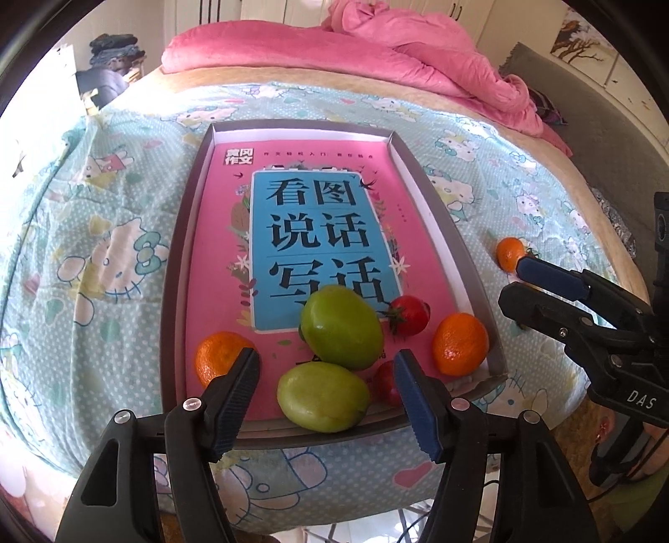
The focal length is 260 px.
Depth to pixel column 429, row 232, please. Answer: About 23.1 cm
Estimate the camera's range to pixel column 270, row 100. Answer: About 32.7 cm
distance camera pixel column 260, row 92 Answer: About 33.9 cm
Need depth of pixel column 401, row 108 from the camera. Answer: About 40.9 cm
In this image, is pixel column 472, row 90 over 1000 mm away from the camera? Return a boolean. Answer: False
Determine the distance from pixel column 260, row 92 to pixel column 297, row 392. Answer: About 45.5 cm
